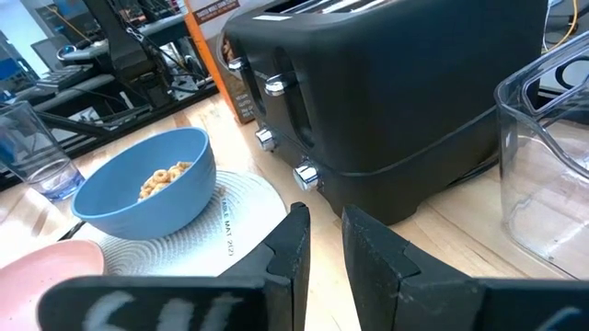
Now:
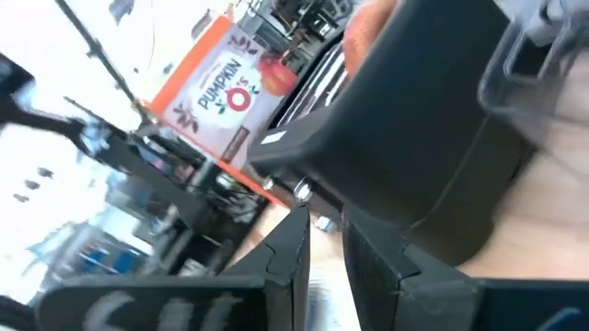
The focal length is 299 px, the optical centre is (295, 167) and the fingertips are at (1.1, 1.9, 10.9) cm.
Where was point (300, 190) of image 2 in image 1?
[273, 83]
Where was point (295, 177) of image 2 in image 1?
[273, 70]
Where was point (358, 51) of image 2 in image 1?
out of view
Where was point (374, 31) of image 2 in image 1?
out of view
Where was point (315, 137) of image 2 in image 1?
[327, 32]
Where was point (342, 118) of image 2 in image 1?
[367, 29]
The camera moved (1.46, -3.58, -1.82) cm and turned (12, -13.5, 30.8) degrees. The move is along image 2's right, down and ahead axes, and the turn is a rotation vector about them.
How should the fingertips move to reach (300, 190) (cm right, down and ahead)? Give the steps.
In image 1: (273, 83)
Lens distortion: small
With the camera's turn undone = (273, 83) rotated by (-12, 13.5, -30.8) degrees = (318, 149)
Shift in y = 149 - 190 = -41 px
Pixels from centre = 149 - 167 = -18 px
Depth = (focal length * move down - pixels from centre * move ahead) / shift = (299 * (-3.58) - (-18) * (-1.82)) / (-41) = (-1070.42 - 32.76) / (-41) = -1103.18 / (-41) = 26.9 cm
Right of the camera = (x - centre x) * depth / focal length = (300 - 295) * 26.9 / 299 = 0.4 cm
Down from the camera = (y - centre y) * depth / focal length = (190 - 167) * 26.9 / 299 = 2.1 cm
From the fingertips = (right, down, depth) - fingertips = (0.4, 2.1, 26.9) - (1.1, 1.9, 10.9) = (-0.7, 0.2, 16.0) cm
Between the fingers? no
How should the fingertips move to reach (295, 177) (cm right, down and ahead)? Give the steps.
In image 1: (273, 70)
Lens distortion: small
With the camera's turn undone = (273, 70) rotated by (-12, 13.5, -30.8) degrees = (312, 139)
Shift in y = 139 - 177 = -38 px
Pixels from centre = 139 - 167 = -28 px
Depth = (focal length * move down - pixels from centre * move ahead) / shift = (299 * (-3.58) - (-28) * (-1.82)) / (-38) = (-1070.42 - 50.96) / (-38) = -1121.38 / (-38) = 29.5 cm
Right of the camera = (x - centre x) * depth / focal length = (295 - 295) * 29.5 / 299 = 0.0 cm
Down from the camera = (y - centre y) * depth / focal length = (177 - 167) * 29.5 / 299 = 1.0 cm
From the fingertips = (right, down, depth) - fingertips = (0.0, 1.0, 29.5) - (1.1, 1.9, 10.9) = (-1.1, -0.9, 18.6) cm
Between the fingers? no
